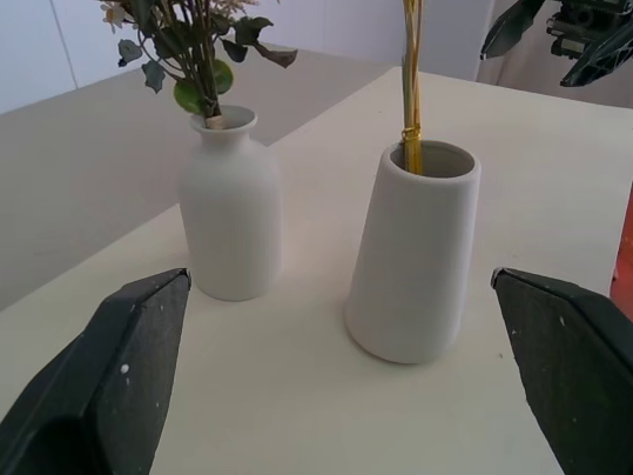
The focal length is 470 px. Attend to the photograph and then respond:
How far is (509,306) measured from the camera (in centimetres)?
9.8

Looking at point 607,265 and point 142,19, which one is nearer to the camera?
point 142,19

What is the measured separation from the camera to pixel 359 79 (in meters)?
0.804

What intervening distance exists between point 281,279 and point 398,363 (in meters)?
0.121

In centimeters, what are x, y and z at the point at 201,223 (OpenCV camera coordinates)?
(-8.1, -0.9, 32.4)

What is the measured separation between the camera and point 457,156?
28.0 centimetres

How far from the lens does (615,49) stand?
0.341m

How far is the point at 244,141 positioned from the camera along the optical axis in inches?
12.19

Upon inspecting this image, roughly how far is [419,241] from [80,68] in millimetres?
683

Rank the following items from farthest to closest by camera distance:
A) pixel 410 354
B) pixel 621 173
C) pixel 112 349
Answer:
pixel 621 173 → pixel 410 354 → pixel 112 349

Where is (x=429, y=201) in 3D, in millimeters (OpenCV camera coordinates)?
(60, -19, 254)

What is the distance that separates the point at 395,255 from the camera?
27.5cm

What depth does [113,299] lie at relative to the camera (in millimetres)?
77

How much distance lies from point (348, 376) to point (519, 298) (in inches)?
9.15

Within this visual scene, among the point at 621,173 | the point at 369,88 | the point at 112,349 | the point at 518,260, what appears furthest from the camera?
the point at 369,88

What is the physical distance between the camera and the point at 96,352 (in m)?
0.064

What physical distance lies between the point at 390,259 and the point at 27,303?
28.6 cm

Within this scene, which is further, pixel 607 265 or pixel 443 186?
pixel 607 265

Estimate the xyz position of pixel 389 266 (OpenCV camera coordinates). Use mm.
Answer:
(43, 17, 280)

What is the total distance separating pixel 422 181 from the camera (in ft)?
0.822

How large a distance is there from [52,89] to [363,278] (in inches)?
25.02

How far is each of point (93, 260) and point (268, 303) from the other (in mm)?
166
